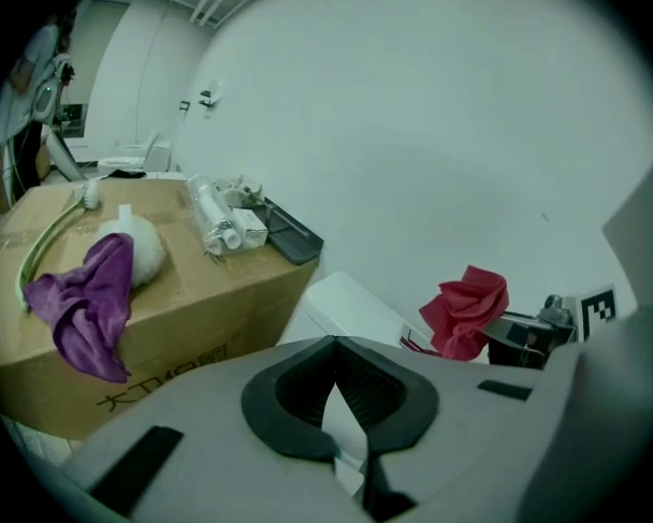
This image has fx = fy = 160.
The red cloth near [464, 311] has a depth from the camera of 0.158 metres.
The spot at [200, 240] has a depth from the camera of 0.315 metres.
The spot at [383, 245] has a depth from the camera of 0.364 metres.
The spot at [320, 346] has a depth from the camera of 0.095 metres.
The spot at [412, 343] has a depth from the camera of 0.205 metres.
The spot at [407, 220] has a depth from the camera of 0.324 metres.
